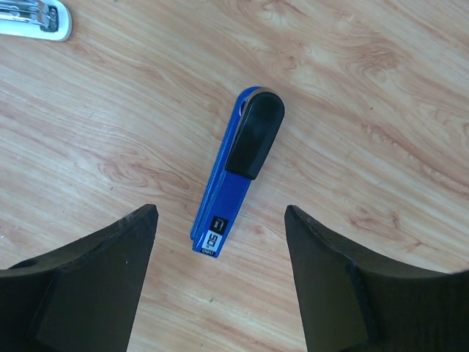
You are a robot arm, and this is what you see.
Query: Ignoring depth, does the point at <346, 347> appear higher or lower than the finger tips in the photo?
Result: lower
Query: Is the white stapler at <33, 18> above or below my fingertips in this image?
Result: above
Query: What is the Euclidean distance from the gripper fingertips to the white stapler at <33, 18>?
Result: 21.3cm
